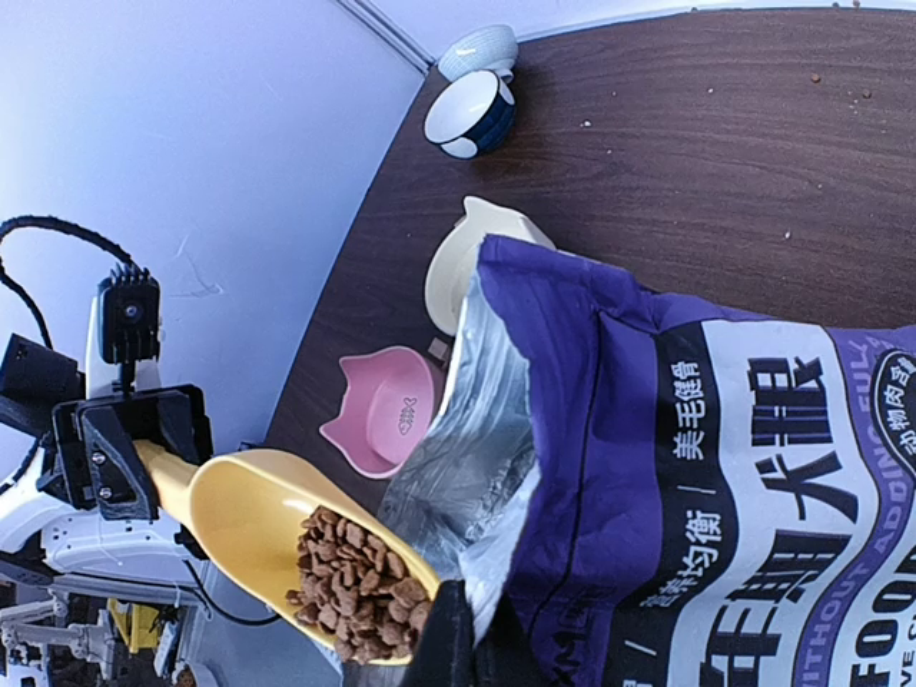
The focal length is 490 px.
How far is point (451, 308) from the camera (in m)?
0.464
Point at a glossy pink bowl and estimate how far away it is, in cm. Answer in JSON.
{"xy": [392, 397], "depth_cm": 48.6}
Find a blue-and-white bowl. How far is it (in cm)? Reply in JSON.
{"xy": [468, 120], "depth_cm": 50.1}
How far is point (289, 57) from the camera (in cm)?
62.9
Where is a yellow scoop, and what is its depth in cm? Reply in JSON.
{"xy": [244, 504], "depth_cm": 17.2}
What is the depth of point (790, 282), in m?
0.298
